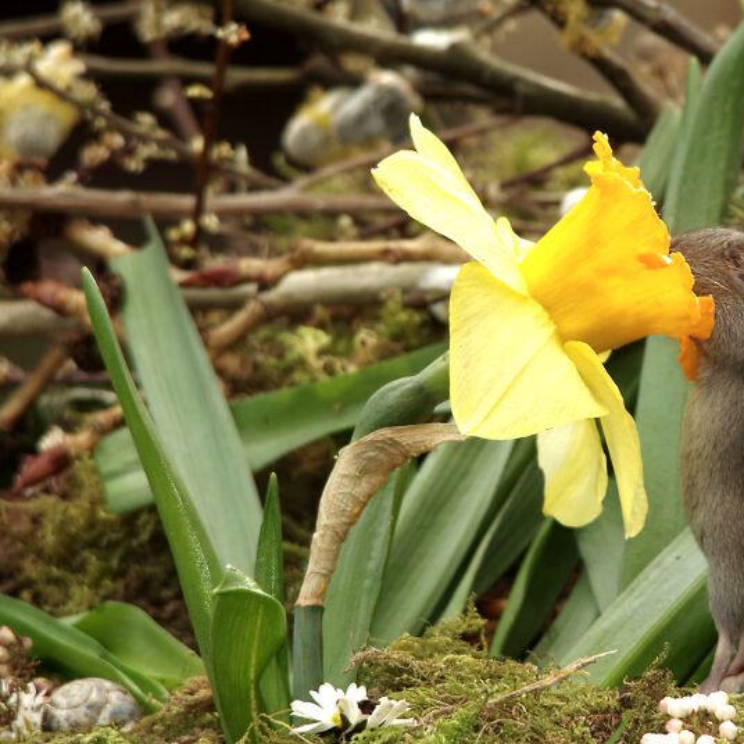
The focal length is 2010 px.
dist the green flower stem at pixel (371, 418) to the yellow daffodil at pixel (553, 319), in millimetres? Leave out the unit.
50
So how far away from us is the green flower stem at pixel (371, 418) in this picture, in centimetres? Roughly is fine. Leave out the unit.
46
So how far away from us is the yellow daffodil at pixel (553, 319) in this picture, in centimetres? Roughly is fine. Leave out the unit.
45
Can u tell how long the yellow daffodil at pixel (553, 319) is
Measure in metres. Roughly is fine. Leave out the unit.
0.10
